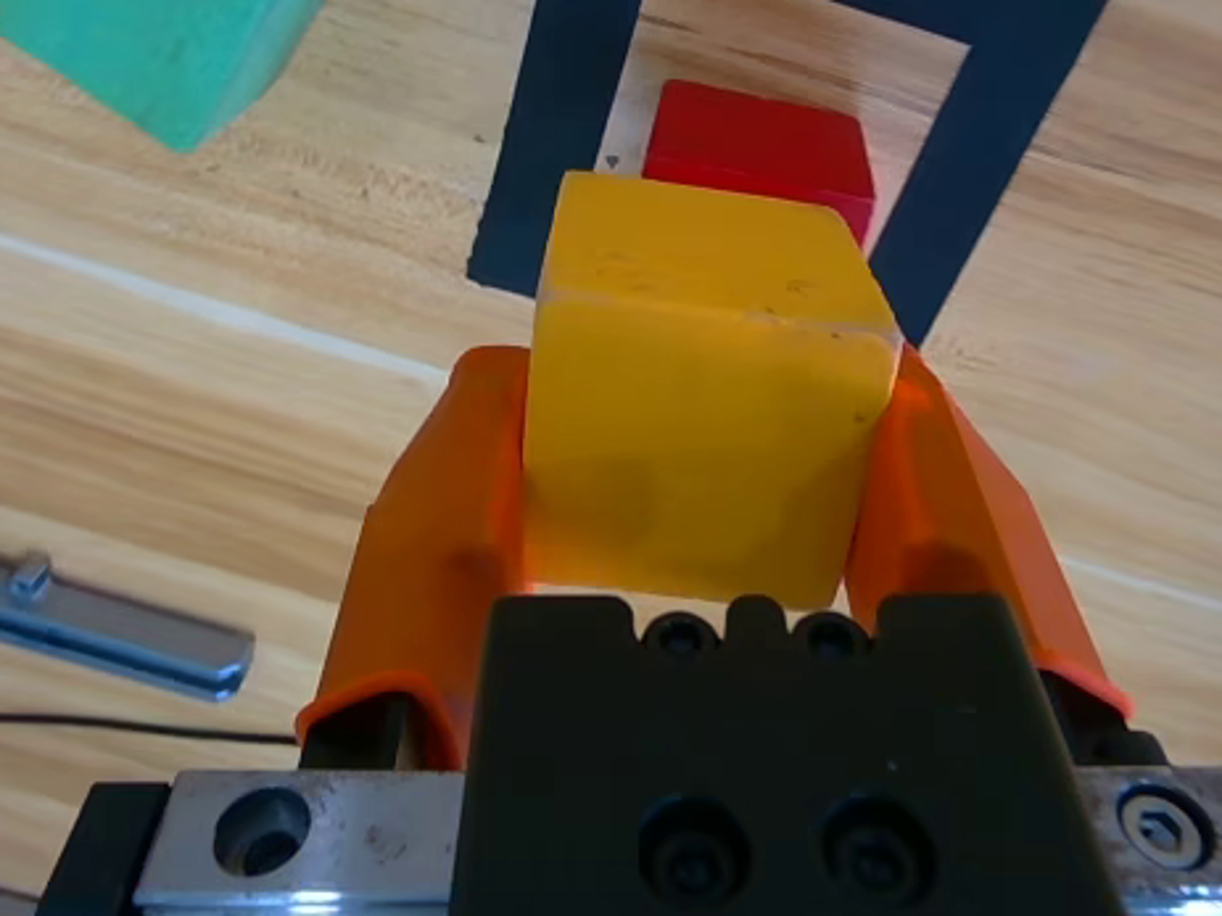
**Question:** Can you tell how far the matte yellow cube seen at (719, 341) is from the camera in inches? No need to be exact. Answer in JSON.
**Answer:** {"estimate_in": 5}

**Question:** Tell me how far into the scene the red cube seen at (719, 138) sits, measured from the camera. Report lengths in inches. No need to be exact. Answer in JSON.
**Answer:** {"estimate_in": 7}

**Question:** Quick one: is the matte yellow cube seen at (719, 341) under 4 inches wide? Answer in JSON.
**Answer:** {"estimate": true}

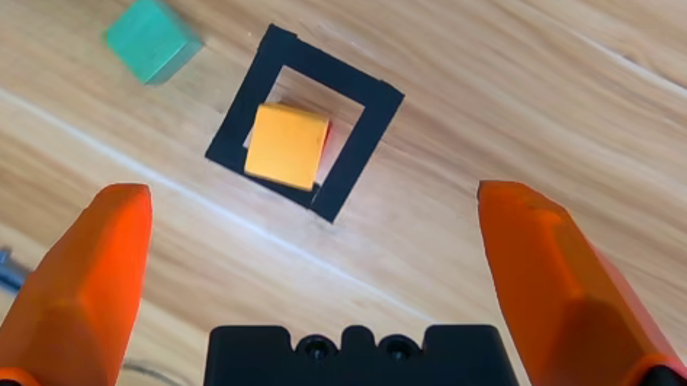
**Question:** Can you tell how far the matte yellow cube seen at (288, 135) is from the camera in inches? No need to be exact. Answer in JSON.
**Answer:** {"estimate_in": 12}

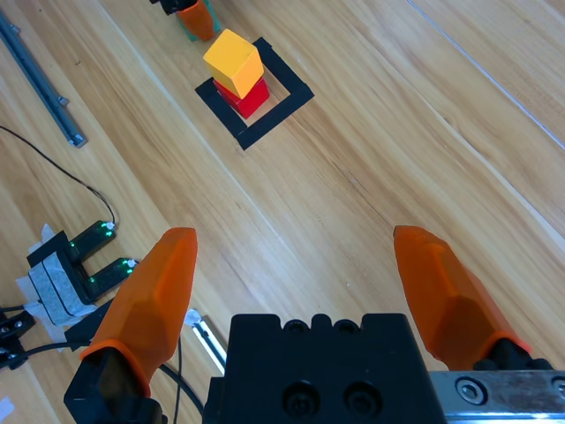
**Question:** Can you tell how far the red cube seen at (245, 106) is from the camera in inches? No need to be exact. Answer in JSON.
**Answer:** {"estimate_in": 15}

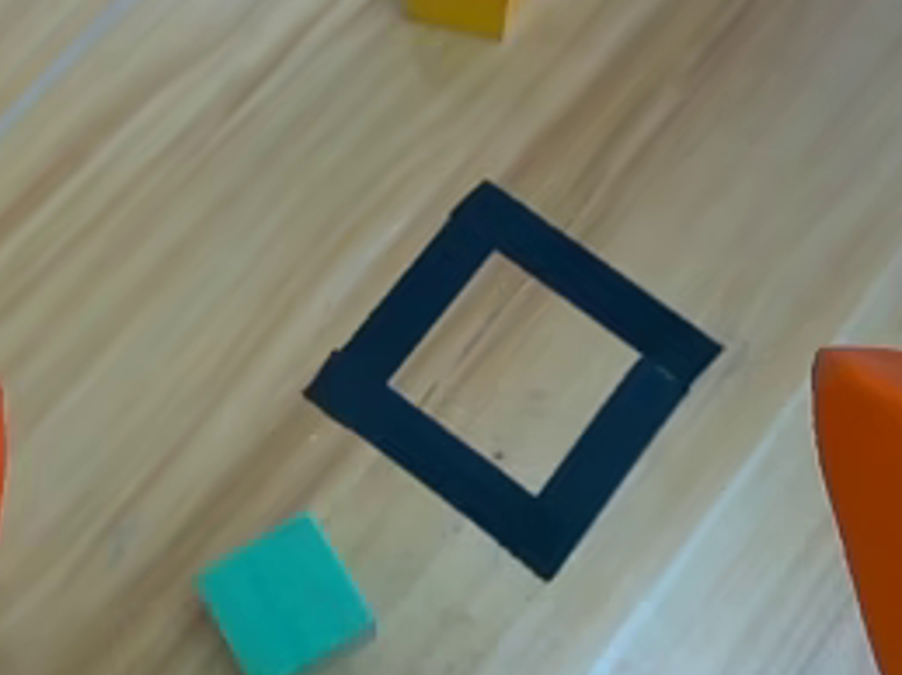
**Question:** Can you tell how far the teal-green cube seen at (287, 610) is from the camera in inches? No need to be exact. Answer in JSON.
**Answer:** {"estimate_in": 16}

